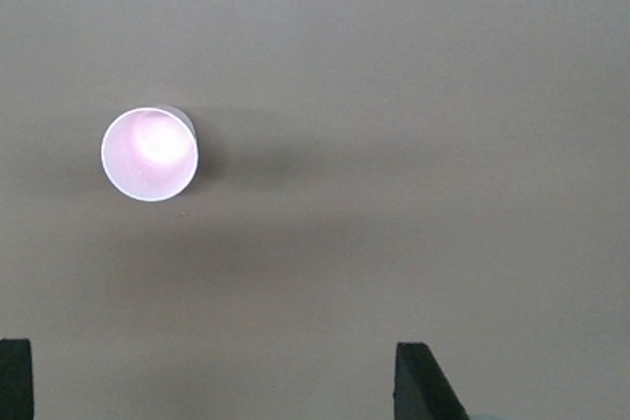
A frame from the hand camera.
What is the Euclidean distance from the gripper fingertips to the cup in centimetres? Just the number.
40.1
